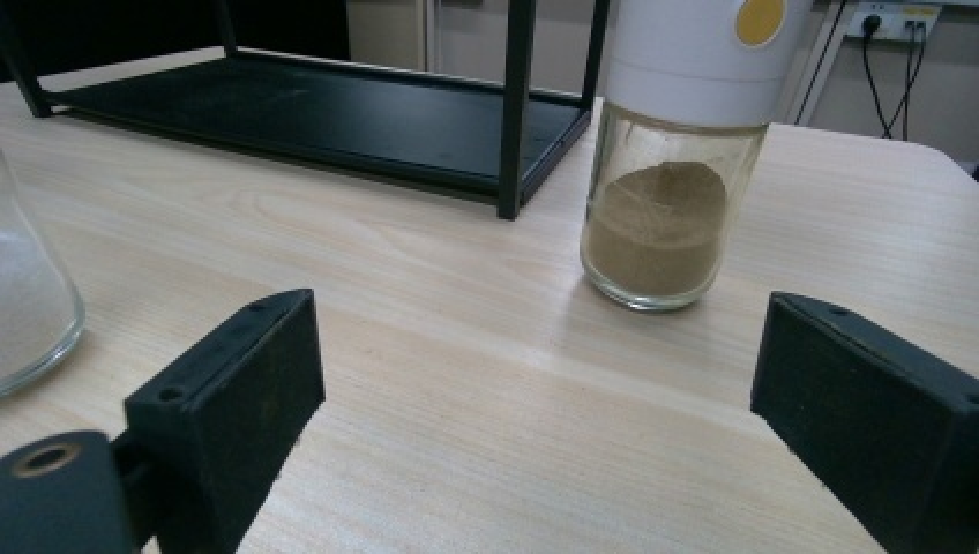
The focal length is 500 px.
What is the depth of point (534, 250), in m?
0.26
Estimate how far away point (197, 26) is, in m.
1.16
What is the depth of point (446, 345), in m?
0.19
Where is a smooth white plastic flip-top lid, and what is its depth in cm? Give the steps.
Position in the image: (703, 51)
Endpoints: (610, 63), (788, 63)
Span in the image = 788 − 610 = 178 px
True span ≈ 5.5 cm
Distance = focal length × true span ÷ span in the image = 500 × 5.5 ÷ 178 = 15.4 cm
